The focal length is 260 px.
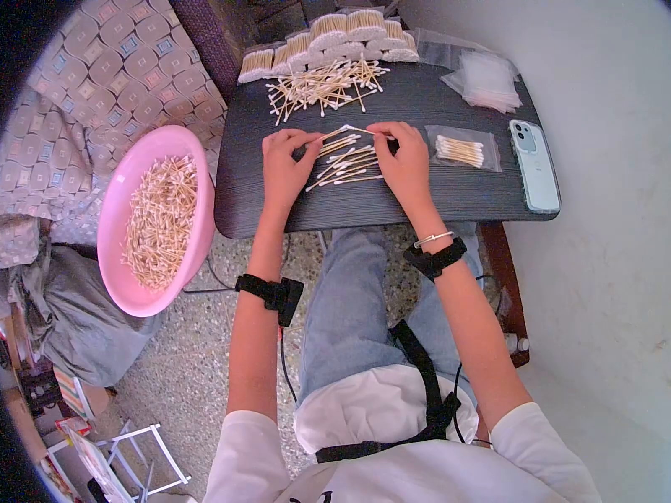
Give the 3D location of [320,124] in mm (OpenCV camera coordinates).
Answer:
(-30, -201, 372)

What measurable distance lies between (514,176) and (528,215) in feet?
0.21

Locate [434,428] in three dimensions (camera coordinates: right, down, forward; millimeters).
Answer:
(140, 267, 297)

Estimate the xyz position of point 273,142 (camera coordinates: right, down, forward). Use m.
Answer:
(-0.093, -0.155, 0.340)

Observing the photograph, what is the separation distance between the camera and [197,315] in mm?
894

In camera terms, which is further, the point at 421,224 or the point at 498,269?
the point at 498,269

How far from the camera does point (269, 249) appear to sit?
1.051ft

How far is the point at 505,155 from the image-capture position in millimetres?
325

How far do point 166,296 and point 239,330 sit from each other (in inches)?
6.12

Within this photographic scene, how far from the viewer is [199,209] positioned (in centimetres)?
34.0

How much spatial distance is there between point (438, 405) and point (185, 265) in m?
0.44

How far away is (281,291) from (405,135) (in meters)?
0.26

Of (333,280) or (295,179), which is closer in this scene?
(295,179)

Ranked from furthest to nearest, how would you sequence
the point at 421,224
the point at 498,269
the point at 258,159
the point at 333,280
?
1. the point at 498,269
2. the point at 333,280
3. the point at 258,159
4. the point at 421,224

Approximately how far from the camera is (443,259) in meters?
0.30

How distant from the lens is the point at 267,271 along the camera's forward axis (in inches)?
12.47

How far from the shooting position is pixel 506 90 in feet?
1.04

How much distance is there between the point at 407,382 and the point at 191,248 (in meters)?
0.39

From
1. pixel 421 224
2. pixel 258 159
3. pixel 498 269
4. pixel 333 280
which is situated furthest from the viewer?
pixel 498 269

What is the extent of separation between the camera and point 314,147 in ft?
1.12

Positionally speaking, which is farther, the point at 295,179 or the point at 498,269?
the point at 498,269

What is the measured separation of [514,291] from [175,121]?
3.412 feet

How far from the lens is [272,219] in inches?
12.70
